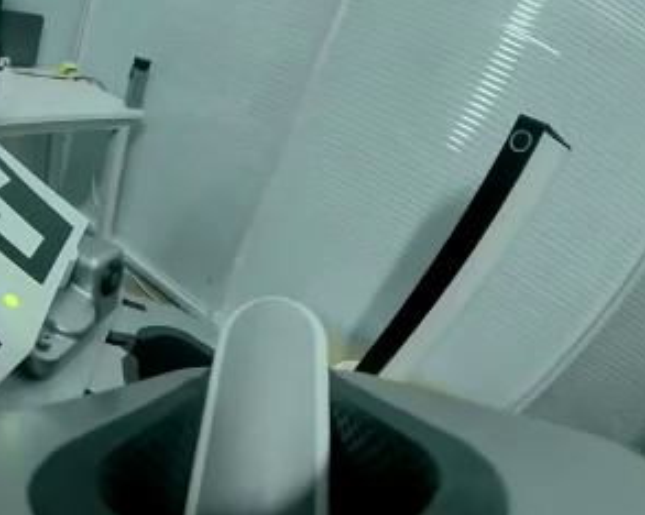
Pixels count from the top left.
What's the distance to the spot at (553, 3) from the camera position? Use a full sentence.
The camera is separated from the spot at (553, 3) by 672mm.
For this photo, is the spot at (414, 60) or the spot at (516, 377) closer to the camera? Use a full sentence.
Weighing the spot at (414, 60) against the spot at (516, 377) for camera distance, the nearer is the spot at (414, 60).
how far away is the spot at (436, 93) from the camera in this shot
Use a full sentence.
The distance between the lens and the spot at (436, 93) is 862mm.
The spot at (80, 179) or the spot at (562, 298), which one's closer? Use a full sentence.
Of the spot at (562, 298) and the spot at (80, 179), the lower depth value goes to the spot at (562, 298).
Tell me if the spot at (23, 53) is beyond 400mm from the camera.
Yes
